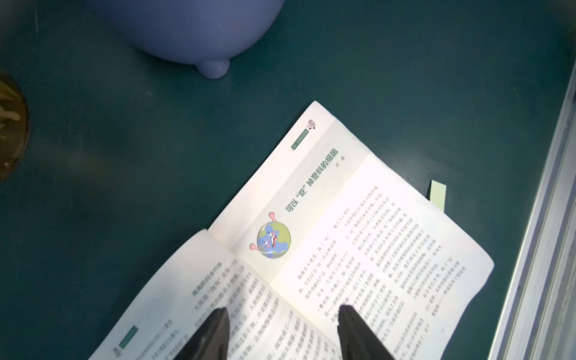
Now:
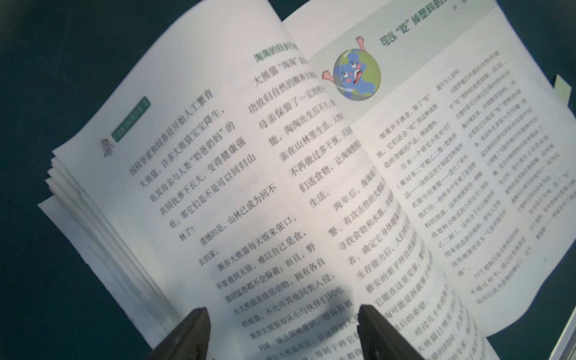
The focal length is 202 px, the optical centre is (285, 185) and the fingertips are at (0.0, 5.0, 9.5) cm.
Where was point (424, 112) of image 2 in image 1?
[327, 249]
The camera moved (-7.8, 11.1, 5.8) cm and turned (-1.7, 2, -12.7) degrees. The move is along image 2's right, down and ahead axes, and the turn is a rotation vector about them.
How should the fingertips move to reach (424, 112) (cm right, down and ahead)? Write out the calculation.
Same point in image 1: (327, 249)
Lens distortion: small
With the camera's turn undone = (327, 249) rotated by (1.7, -2, 12.7) degrees = (305, 249)
Disparity in y = 249 - 112 = 137 px
Pixels from centre = 249 - 185 = 64 px
Depth = (focal length * move down - pixels from centre * move ahead) / disparity = (202 * 11.1 - 64 * 5.8) / 137 = (2242.2 - 371.2) / 137 = 1871 / 137 = 13.7 cm
Right of the camera ~ 9.5 cm
Down from the camera ~ -4.7 cm
Offset = (right, down, depth) - fingertips = (9.5, -4.7, 13.7) - (0.0, 5.0, 9.5) = (9.5, -9.7, 4.2) cm
Between the fingers? no
